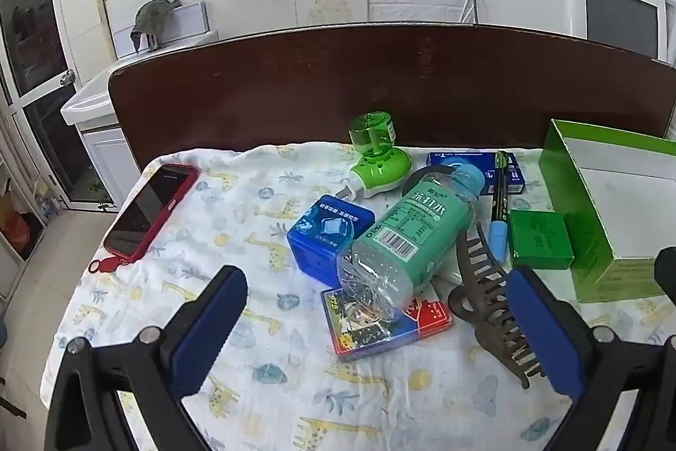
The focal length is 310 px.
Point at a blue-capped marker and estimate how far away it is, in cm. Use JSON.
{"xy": [500, 202], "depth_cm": 29.1}
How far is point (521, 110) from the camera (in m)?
0.338
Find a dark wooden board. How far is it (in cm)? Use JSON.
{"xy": [390, 91], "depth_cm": 32.9}
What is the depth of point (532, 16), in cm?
39.4
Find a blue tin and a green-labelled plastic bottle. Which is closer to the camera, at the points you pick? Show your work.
Blue tin: pixel (324, 236), depth ≈ 23.0 cm
Green-labelled plastic bottle: pixel (410, 233), depth ≈ 20.2 cm
Depths: 20.2 < 23.0
Closer: green-labelled plastic bottle
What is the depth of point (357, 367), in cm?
19.6
